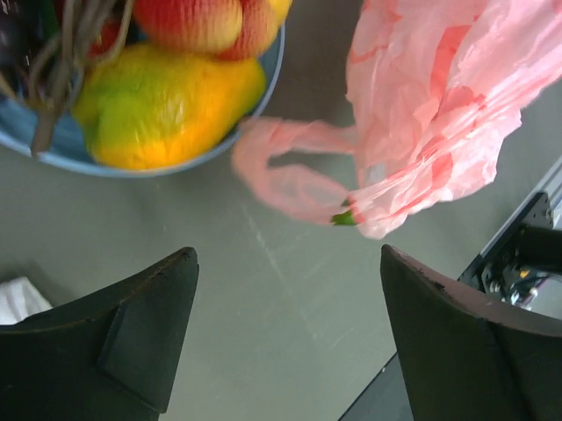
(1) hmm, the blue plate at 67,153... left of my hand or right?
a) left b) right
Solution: a
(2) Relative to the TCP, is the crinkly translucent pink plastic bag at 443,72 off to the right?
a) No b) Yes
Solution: b
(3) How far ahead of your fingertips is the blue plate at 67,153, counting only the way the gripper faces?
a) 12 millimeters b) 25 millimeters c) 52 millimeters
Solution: c
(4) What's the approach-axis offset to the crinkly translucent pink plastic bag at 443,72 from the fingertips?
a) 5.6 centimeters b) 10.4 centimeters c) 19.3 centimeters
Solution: a
